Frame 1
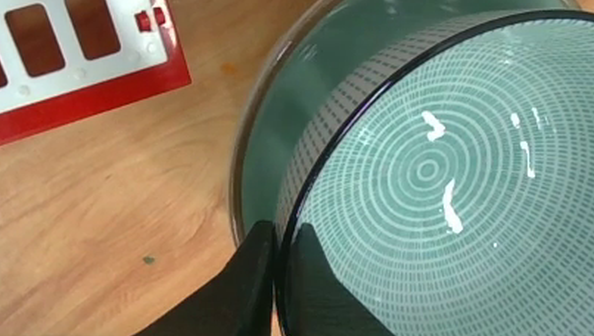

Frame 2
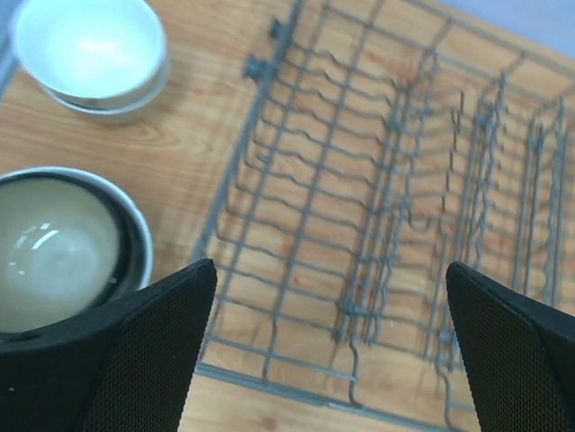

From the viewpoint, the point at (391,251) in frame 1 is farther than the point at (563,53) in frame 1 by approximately 2.7 centimeters.
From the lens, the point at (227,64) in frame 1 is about 20.8 centimeters away.
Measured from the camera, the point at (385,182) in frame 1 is 17.4 centimeters away.
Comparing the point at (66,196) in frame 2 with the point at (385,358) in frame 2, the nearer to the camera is the point at (66,196) in frame 2.
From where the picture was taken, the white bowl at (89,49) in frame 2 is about 40.4 centimeters away.
